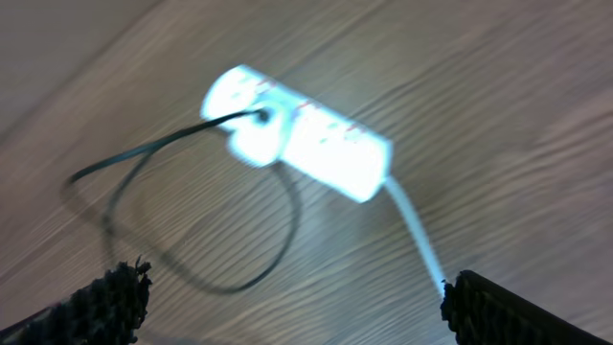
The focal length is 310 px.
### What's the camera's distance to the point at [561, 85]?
About 299 millimetres

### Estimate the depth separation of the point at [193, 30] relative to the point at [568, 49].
About 75 millimetres

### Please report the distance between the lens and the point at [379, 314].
About 333 millimetres

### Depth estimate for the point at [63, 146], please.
About 409 millimetres

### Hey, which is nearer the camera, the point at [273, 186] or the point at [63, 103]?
The point at [273, 186]

